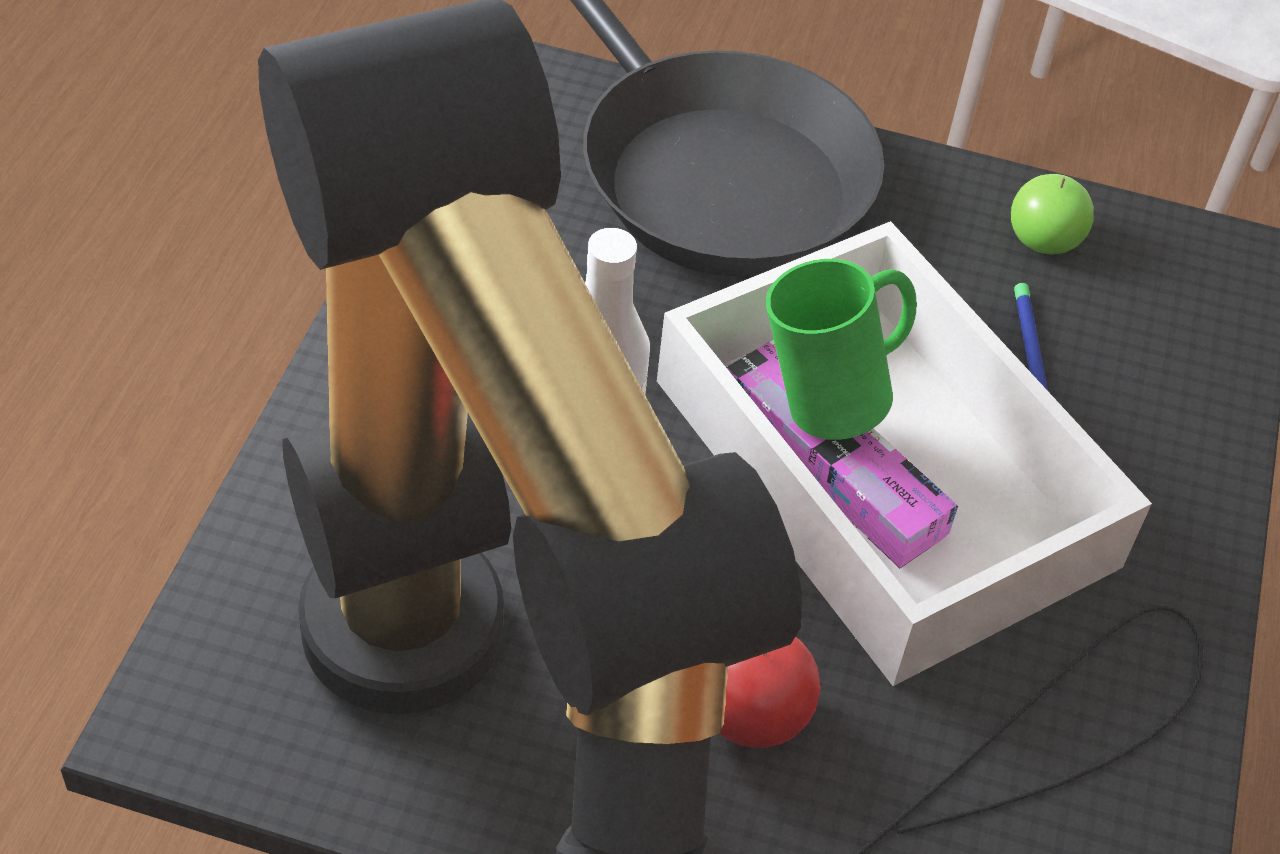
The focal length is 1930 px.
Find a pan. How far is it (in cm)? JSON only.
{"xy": [727, 154], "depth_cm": 158.4}
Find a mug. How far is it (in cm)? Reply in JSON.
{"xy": [839, 358], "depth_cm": 128.4}
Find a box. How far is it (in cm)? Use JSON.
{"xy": [855, 470], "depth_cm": 133.9}
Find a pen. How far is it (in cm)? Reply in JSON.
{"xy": [1030, 333], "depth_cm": 147.1}
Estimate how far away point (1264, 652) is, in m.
2.45
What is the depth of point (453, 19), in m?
0.85
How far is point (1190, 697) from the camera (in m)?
1.28
